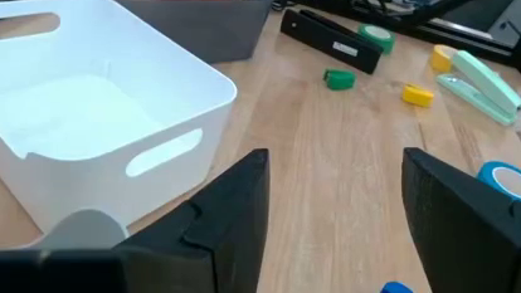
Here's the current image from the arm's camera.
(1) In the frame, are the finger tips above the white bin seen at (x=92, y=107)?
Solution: No.
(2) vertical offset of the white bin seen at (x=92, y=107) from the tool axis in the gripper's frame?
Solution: Down: 8.3 cm.
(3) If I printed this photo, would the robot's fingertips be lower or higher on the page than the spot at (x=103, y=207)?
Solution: Higher.
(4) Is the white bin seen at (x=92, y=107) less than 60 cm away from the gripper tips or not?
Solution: Yes.
